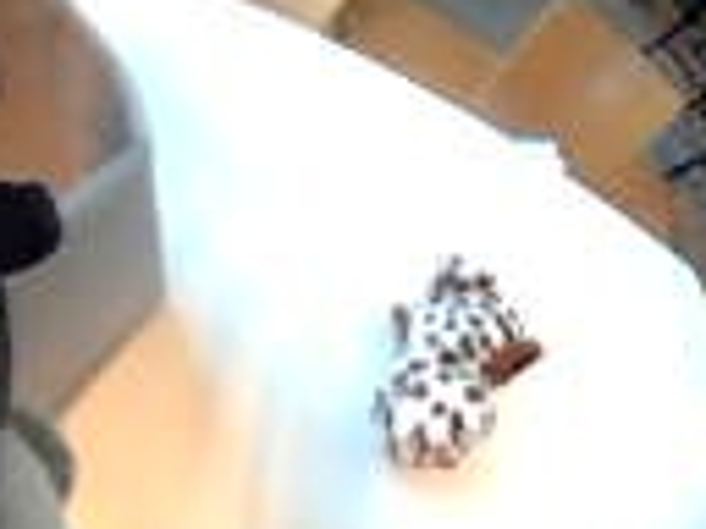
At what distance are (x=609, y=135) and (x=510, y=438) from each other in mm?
705

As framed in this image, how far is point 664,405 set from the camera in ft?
1.373

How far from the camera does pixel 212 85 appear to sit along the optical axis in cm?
39.3

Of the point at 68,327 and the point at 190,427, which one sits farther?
the point at 190,427

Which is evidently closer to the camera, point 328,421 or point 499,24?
point 328,421

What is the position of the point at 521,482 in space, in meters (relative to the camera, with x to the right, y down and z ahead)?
(0.149, 0.192, 0.316)

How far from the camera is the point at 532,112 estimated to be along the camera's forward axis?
780 millimetres

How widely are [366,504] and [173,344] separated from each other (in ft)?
0.596

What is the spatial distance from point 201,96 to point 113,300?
0.812ft

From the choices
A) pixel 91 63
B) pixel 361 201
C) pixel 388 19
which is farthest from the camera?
pixel 388 19

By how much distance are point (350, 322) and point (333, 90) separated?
254 mm

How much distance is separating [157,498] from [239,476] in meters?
0.058

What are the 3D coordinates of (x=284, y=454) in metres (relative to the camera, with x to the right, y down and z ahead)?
(-0.052, 0.131, 0.272)

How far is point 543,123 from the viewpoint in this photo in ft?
2.581

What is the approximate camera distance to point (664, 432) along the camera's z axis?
401mm

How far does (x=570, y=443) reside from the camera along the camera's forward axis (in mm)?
349

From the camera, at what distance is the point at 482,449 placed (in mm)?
319

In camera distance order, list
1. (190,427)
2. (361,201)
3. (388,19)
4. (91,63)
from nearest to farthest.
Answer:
(91,63), (190,427), (361,201), (388,19)

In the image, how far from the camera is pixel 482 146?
1.566 ft

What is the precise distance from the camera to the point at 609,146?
767mm

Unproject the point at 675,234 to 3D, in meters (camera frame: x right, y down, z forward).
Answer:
(1.574, -0.230, 1.712)

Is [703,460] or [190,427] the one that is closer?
[190,427]

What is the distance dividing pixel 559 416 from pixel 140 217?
0.386 metres
